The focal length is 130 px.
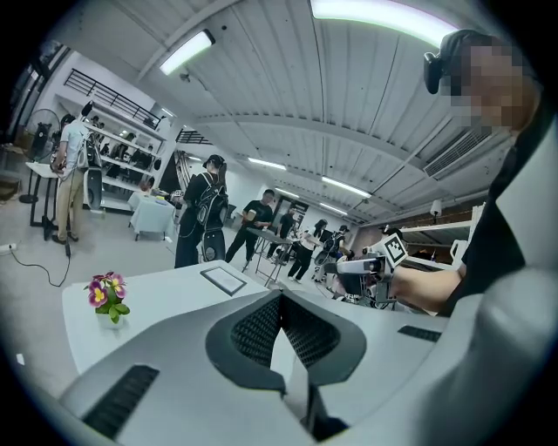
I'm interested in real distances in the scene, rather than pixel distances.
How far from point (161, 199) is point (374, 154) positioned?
3.99m

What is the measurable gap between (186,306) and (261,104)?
2856 millimetres

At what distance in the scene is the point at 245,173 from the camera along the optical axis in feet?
15.84

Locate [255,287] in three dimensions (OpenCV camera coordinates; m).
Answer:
(-0.137, 0.356, 0.697)

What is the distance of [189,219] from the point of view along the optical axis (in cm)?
120.2

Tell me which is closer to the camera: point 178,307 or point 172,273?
point 178,307

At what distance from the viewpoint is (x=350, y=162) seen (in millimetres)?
2513

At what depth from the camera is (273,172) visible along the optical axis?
4648 millimetres

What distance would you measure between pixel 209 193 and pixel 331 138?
7.483 feet

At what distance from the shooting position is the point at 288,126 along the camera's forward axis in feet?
6.49

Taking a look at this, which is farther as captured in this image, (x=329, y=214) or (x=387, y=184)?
(x=329, y=214)

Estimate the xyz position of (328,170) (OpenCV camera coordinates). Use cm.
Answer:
(133.1, -147.3, 330.9)

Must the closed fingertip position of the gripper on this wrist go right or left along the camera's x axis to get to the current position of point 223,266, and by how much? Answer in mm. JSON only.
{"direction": "left", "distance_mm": 350}

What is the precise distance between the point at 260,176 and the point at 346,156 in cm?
316.8

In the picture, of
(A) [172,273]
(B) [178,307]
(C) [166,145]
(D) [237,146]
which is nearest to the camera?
(B) [178,307]

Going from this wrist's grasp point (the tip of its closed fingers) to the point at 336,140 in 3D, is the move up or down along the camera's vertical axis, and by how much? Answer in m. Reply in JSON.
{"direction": "up", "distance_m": 1.601}

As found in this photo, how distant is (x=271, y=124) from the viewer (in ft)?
6.77

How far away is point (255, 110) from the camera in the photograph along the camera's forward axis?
6.747 feet

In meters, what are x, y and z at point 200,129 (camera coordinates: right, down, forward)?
(-2.351, -2.831, 3.060)

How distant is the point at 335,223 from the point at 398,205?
2.25 m

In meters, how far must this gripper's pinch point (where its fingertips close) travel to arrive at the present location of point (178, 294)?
0.52

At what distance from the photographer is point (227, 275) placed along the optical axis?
670 millimetres

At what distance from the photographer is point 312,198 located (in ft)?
15.58

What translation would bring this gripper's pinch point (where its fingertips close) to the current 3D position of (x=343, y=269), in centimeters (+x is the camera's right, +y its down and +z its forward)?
(12.8, 4.4, 14.7)

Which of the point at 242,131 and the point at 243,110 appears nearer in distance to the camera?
the point at 243,110

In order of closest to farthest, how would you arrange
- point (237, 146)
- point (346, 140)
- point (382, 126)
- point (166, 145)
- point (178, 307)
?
point (178, 307) < point (382, 126) < point (346, 140) < point (166, 145) < point (237, 146)

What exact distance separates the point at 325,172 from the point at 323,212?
5.593 ft
